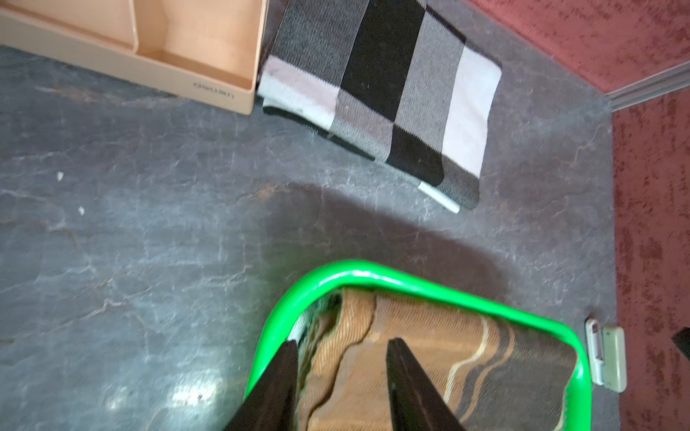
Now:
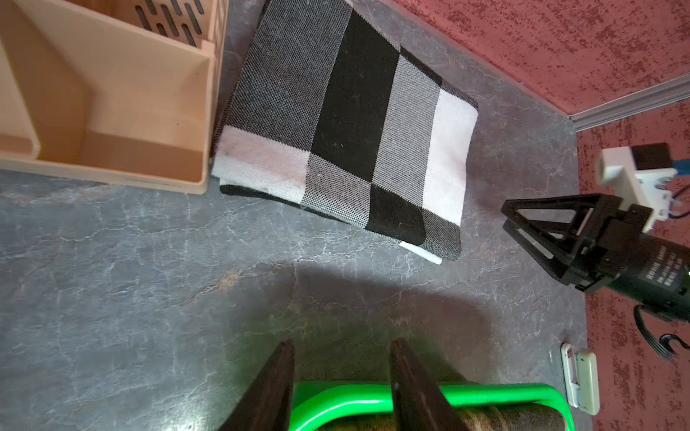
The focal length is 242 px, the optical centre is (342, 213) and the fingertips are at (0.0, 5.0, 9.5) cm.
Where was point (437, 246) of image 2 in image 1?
[454, 189]
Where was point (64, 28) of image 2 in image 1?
out of view
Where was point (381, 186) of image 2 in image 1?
[403, 128]
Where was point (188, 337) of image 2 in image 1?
[231, 232]
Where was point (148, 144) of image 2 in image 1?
[209, 67]
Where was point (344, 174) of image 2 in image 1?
[369, 111]
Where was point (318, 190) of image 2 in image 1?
[345, 119]
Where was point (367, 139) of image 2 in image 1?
[391, 84]
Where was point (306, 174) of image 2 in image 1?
[335, 104]
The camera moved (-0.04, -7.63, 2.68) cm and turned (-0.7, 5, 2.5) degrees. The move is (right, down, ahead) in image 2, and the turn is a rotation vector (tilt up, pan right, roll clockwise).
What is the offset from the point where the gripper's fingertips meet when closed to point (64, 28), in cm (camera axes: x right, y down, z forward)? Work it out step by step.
Same point in image 1: out of view, so can't triangulate
Depth: about 12.0 cm
Right of the camera: about -13.9 cm
Down from the camera: about -8.6 cm
Offset = (right, down, depth) - fingertips = (-13.9, -8.6, 12.0) - (0.0, 5.0, 9.5) = (-13.9, -13.6, 2.5) cm
Between the fingers? no
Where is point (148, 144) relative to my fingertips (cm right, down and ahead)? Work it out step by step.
Same point in image 1: (209, 67)
Lens distortion: small, but non-square pixels can throw off triangulation
Depth: about 19.1 cm
Right of the camera: about -15.4 cm
Down from the camera: about -5.1 cm
Offset = (right, down, depth) - fingertips = (-15.4, -5.1, 19.1) - (0.0, 5.0, 9.5) = (-15.4, -10.1, 9.6) cm
Between the fingers? no
